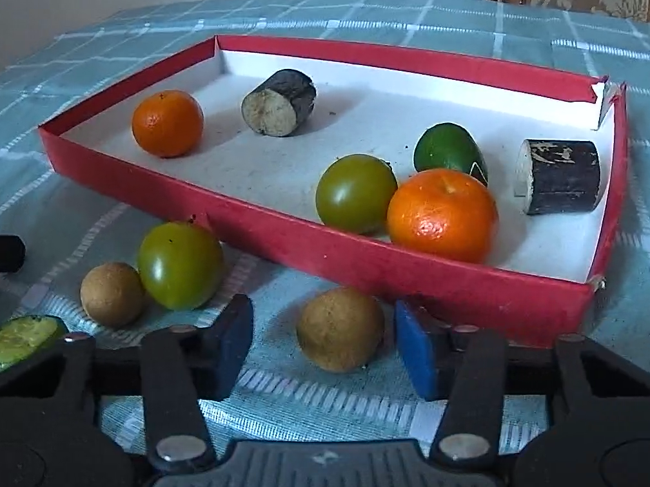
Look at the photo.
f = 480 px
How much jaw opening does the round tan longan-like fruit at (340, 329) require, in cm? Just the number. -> 2.7
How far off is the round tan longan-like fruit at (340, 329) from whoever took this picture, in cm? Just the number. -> 14.5
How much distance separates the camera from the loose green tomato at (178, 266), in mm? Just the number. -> 172
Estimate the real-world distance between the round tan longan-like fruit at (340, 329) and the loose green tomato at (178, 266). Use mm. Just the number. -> 66
